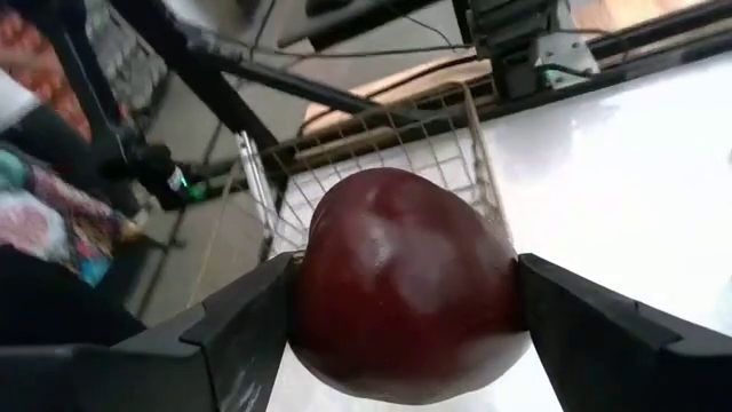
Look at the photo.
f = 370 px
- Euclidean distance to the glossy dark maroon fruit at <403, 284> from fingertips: 2.5 cm.
